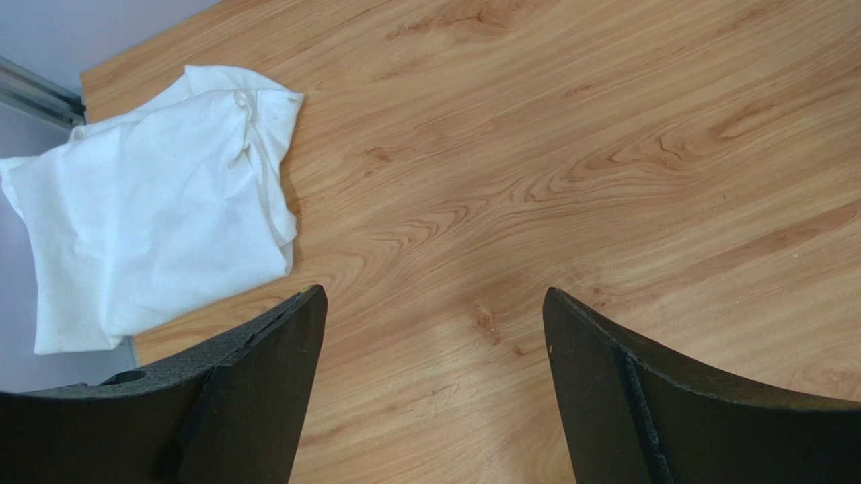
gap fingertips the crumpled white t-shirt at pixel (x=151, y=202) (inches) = 14.7
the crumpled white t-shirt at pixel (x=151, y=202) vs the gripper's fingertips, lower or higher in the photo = higher
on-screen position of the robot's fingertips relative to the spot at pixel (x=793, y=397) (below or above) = above
